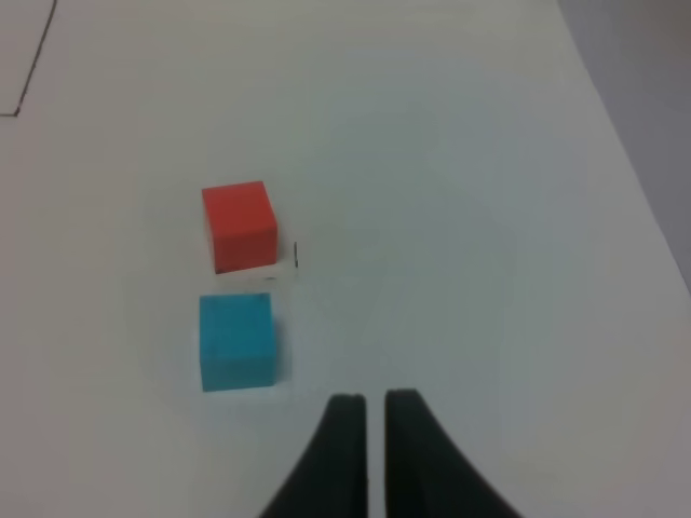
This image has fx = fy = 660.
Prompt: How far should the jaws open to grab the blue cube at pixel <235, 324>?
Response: That'd be about 4.0 cm.

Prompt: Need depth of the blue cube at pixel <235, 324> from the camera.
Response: 36.3 cm from the camera.

